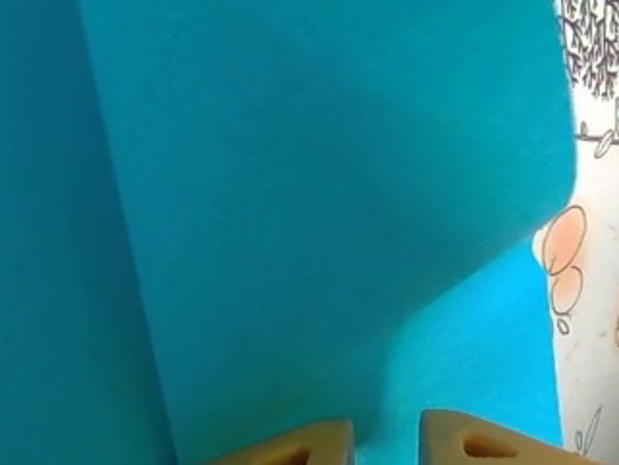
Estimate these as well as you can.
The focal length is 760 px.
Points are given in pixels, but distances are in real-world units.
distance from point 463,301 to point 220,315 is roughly 35 mm
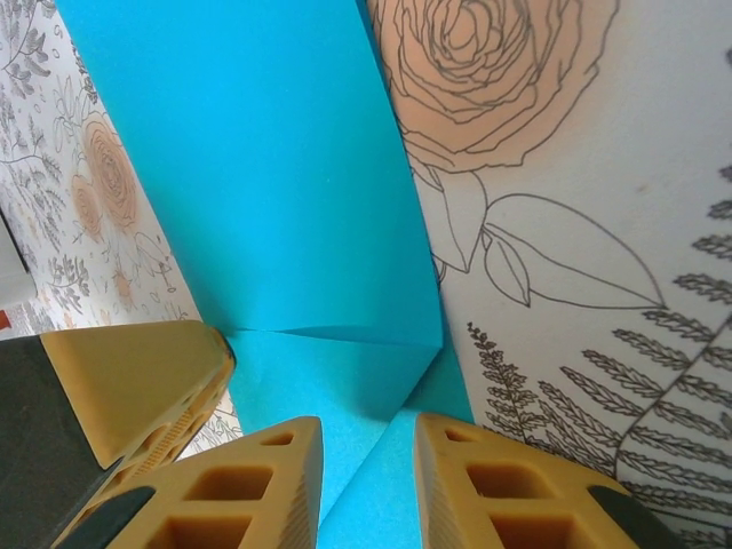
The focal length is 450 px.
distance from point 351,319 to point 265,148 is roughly 41 mm
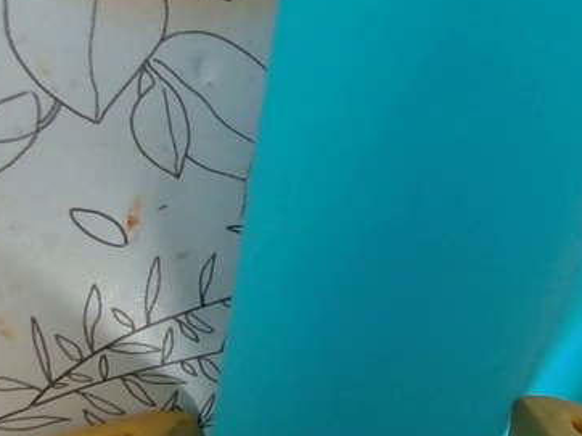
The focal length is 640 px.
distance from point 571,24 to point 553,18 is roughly 3 mm
